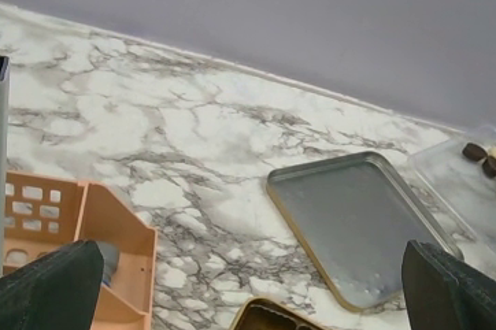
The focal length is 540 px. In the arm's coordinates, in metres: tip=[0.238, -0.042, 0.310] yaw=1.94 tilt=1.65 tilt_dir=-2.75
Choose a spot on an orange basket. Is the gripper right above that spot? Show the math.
Orange basket: pixel (52, 214)
Spot straight below the gripper: below the picture
Error right in the picture ≈ -0.098 m
Error up in the picture ≈ 0.200 m
Picture right, in the arm's axes = (cos(yaw), sin(yaw)) = (cos(1.94), sin(1.94)) = (-0.361, 0.933)
Picture up, in the arm's axes = (-sin(yaw), cos(yaw)) = (-0.933, -0.361)
Move = error right × picture right + error up × picture up = -0.098 × (-0.361, 0.933) + 0.200 × (-0.933, -0.361) = (-0.151, -0.164) m
Target = tip + move = (0.238, -0.042) + (-0.151, -0.164) = (0.087, -0.206) m
Length of the move = √((-0.151)² + (-0.164)²) = 0.223 m
Lined up (within 0.02 m)? 0.223 ≥ 0.02, so no
